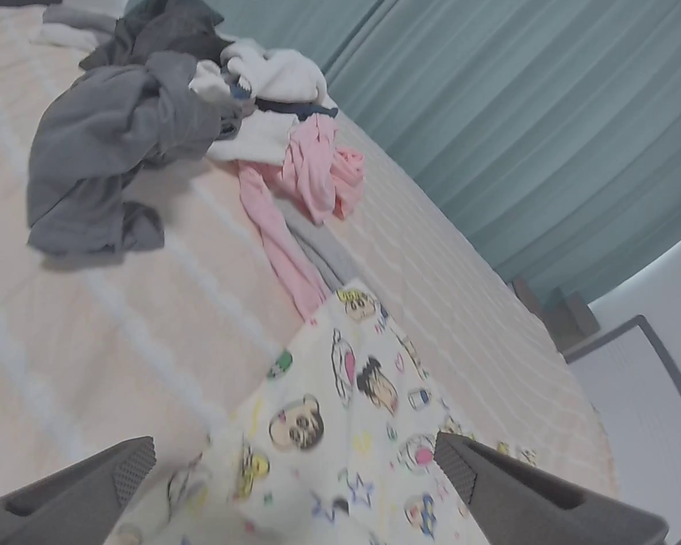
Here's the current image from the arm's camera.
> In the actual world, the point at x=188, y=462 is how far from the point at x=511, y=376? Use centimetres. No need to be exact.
70 centimetres
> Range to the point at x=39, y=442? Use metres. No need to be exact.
0.09 metres
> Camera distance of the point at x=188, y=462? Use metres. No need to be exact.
0.14 metres
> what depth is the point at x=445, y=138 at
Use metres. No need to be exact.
1.26 metres
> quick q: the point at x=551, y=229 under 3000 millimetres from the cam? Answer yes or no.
yes
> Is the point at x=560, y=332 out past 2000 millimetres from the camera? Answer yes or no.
no
